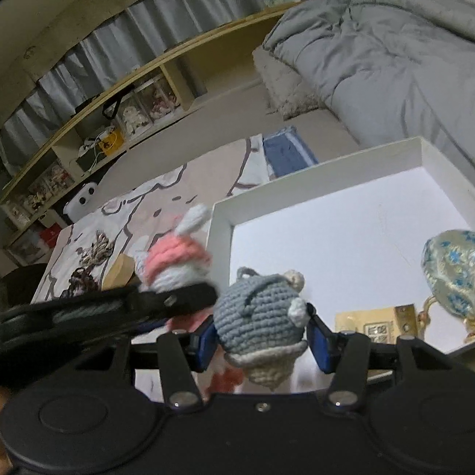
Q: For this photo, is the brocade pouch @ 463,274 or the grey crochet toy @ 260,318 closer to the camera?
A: The grey crochet toy
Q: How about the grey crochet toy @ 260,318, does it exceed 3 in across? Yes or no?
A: No
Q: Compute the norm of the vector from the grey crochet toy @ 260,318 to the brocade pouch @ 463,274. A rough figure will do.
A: ~8 in
